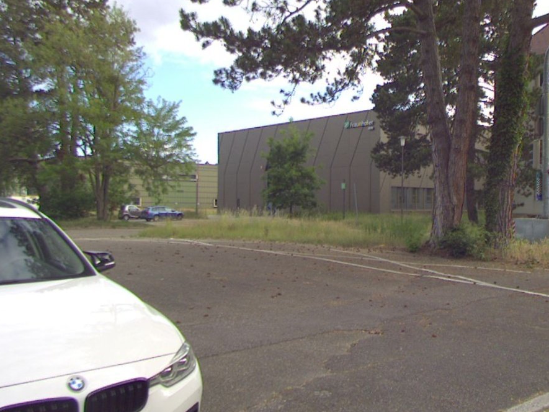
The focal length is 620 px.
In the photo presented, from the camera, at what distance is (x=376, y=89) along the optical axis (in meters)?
47.7

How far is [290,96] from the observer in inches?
509

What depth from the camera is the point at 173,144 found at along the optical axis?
40.8 m

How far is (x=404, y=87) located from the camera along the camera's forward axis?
42352 mm

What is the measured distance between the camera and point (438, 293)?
9619mm

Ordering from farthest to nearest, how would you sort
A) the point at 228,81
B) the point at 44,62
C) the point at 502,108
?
the point at 44,62
the point at 228,81
the point at 502,108

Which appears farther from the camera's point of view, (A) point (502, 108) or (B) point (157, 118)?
(B) point (157, 118)

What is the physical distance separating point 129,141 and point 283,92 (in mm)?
27888

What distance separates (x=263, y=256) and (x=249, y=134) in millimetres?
58106

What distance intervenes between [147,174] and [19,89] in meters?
10.0

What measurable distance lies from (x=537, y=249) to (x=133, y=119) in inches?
1243

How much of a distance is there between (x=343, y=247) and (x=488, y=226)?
13.8 ft

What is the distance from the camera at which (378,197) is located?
5549cm

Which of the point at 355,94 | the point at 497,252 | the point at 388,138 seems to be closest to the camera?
the point at 497,252

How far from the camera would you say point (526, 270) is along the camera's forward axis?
41.0ft

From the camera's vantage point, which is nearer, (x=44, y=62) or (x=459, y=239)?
(x=459, y=239)

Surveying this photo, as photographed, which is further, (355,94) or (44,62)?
(44,62)

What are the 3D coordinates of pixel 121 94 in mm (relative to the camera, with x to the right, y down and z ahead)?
(-9978, -7067, 41185)

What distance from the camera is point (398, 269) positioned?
41.2ft

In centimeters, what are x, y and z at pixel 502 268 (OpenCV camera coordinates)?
(487, 128, 1284)

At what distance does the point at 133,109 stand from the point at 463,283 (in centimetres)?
3459

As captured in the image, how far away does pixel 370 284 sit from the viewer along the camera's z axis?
10.5 metres

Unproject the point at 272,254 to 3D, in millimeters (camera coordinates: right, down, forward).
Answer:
(-32, 1125, 15084)
